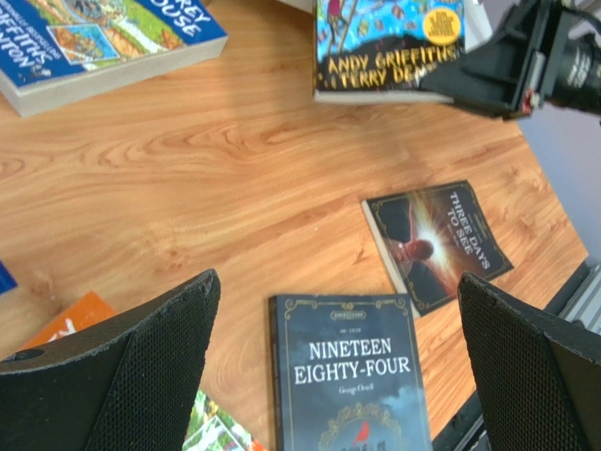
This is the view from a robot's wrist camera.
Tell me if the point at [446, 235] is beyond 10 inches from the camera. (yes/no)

Yes

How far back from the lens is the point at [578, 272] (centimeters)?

69.0 centimeters

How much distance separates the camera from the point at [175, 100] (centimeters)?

40.0 centimeters

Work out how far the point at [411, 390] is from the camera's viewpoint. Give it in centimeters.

38.1 centimeters

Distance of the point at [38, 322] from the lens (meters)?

0.289 meters

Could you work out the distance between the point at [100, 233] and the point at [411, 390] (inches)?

12.1 inches

